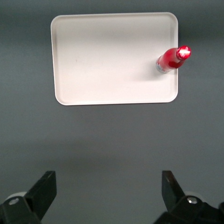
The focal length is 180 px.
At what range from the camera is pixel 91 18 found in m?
0.537

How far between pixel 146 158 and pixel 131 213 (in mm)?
203

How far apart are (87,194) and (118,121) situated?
0.889ft

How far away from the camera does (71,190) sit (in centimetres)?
60.5

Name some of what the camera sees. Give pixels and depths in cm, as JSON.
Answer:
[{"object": "bottle", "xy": [172, 59], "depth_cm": 40.3}, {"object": "tray", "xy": [107, 60], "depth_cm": 55.0}]

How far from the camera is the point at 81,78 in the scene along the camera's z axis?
1.835 feet

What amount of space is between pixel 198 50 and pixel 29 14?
1.711 feet

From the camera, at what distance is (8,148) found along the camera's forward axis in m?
0.593

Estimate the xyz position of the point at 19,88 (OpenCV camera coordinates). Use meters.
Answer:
(-0.287, -0.074, 0.568)

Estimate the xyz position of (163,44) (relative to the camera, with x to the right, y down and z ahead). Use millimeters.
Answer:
(155, -205, 540)

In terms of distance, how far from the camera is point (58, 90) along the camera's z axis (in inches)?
22.28

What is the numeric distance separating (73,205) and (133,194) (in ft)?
0.678

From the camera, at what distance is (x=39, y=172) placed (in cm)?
60.0

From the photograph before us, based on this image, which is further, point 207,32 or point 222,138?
point 222,138

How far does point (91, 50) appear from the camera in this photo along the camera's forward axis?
0.548m

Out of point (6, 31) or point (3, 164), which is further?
point (3, 164)

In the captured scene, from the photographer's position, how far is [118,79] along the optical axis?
55.6cm

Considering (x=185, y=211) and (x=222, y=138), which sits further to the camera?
(x=222, y=138)
